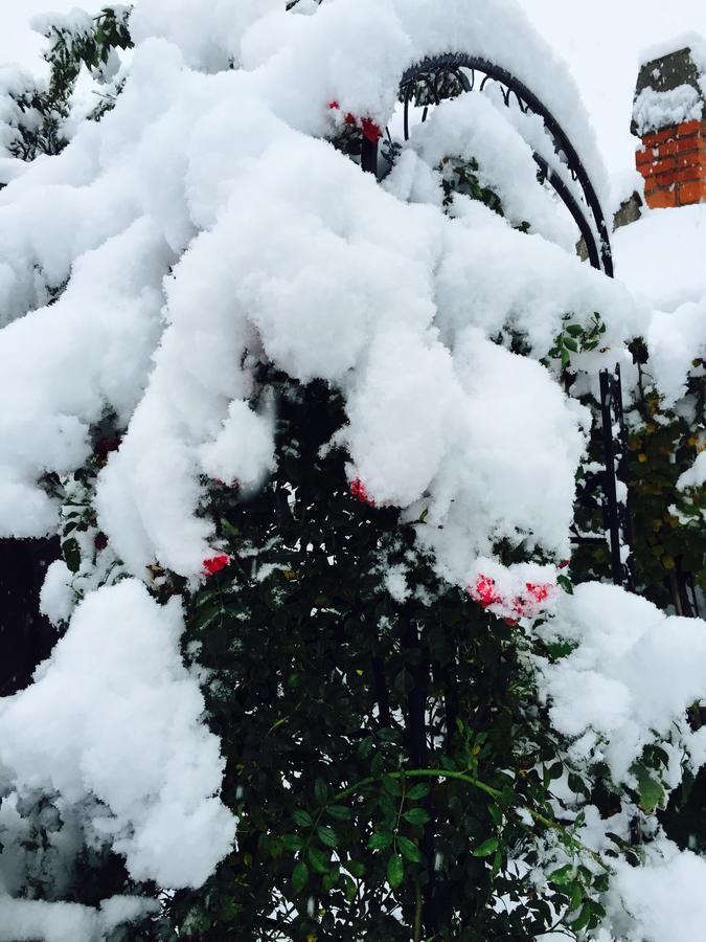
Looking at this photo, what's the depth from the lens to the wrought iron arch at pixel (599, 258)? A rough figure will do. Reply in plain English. It's 7 feet away.
